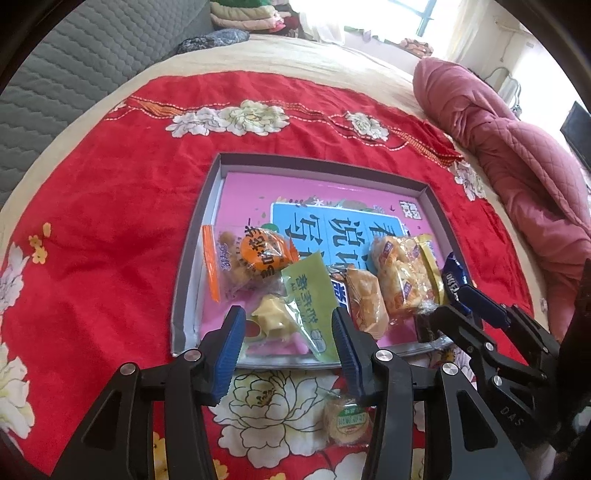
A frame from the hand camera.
What is the depth value of the spot at pixel (243, 393)? Tell me briefly.
Roughly 0.145 metres.

What is the depth value of the spot at pixel (99, 203)? Tell me briefly.
Roughly 0.193 metres.

What is the depth value of the spot at pixel (232, 425)? Tell me briefly.
Roughly 0.133 metres.

What is the depth value of the spot at pixel (274, 427)? Tell me briefly.
Roughly 0.139 metres.

What is the depth value of the spot at pixel (220, 374)? Tell me briefly.
Roughly 0.072 metres.

What is the depth value of the spot at pixel (423, 128)? Tell me briefly.
Roughly 0.409 metres.

Tell me if the spot at pixel (197, 100) is beyond 0.9 metres from the camera. Reply YES or NO.
NO

